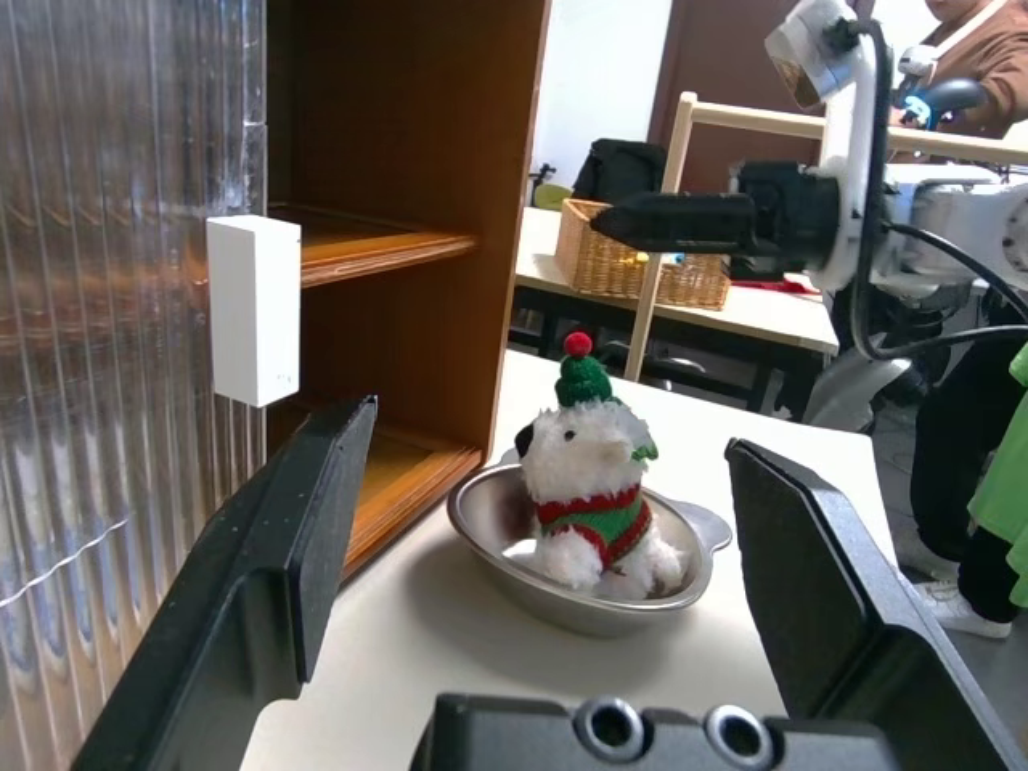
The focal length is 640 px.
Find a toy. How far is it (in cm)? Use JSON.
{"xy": [587, 450], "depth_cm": 32.7}
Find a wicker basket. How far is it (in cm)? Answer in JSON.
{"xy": [601, 265], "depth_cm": 113.9}
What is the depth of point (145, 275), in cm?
18.7
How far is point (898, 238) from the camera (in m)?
0.30
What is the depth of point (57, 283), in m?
0.16
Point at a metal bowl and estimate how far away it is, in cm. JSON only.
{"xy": [490, 505], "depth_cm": 39.9}
